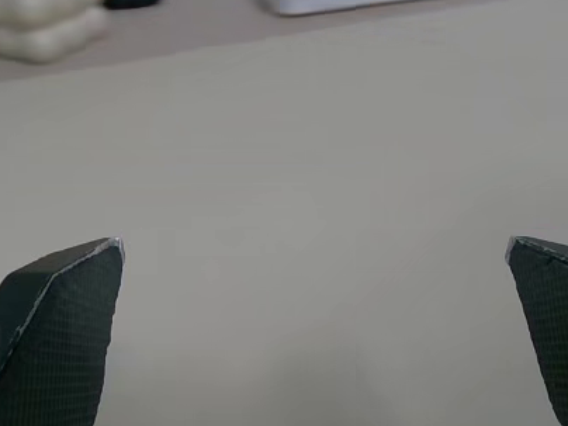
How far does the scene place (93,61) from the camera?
16.00 inches

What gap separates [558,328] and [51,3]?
0.42m

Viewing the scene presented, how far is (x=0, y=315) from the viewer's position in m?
0.07

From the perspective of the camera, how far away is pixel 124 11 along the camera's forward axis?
513 mm

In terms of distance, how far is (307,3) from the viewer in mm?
466

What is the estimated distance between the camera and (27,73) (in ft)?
1.29

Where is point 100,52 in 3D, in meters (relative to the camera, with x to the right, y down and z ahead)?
(-0.141, -0.123, 0.420)

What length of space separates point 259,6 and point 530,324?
18.11 inches

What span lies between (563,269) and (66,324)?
2.87 inches

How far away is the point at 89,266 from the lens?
8.5cm

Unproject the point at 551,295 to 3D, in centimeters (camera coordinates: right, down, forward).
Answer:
(4.2, 1.3, 8.9)

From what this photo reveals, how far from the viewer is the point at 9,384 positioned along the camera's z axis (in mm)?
60

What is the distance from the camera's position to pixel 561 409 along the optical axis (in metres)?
0.09

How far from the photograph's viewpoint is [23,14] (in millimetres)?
386

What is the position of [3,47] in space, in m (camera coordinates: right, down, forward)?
(-0.210, -0.124, 0.405)
